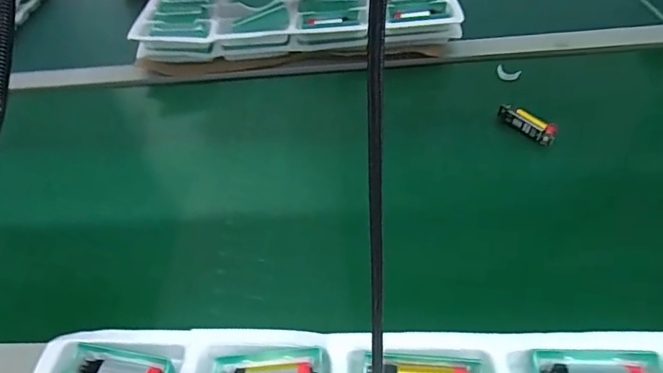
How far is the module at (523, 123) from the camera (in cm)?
52.1
